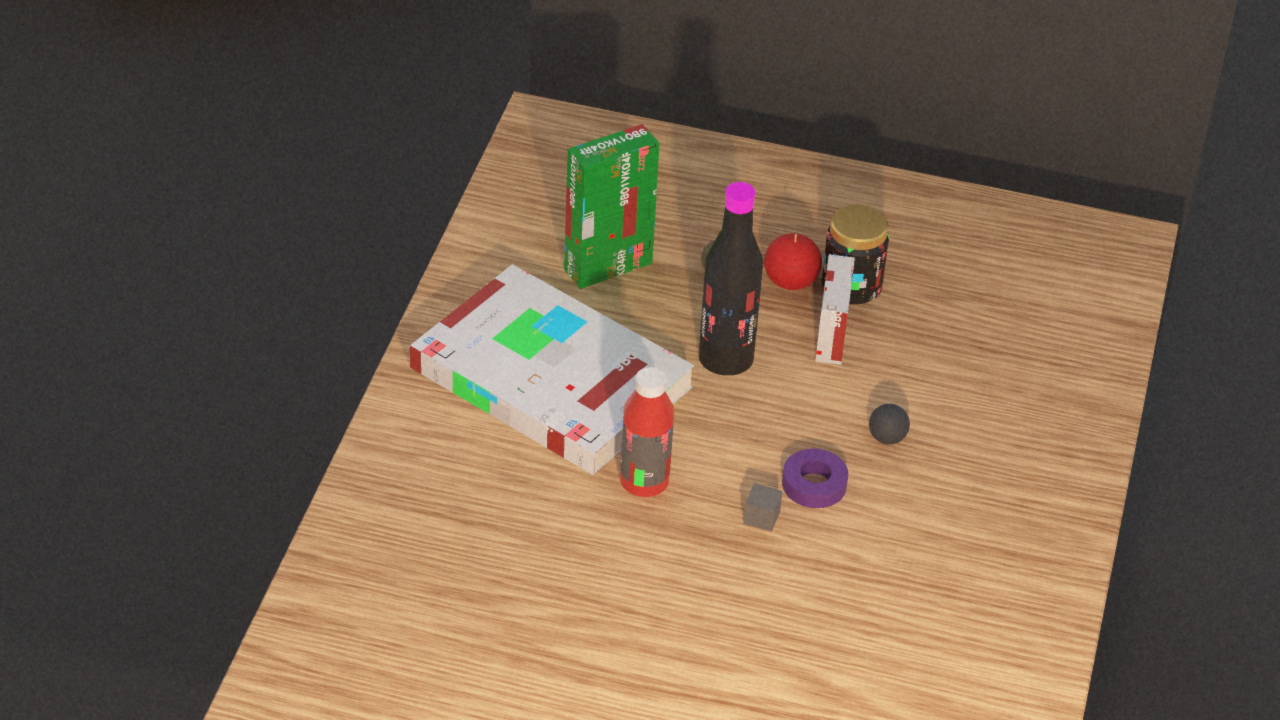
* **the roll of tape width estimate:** 7 centimetres.
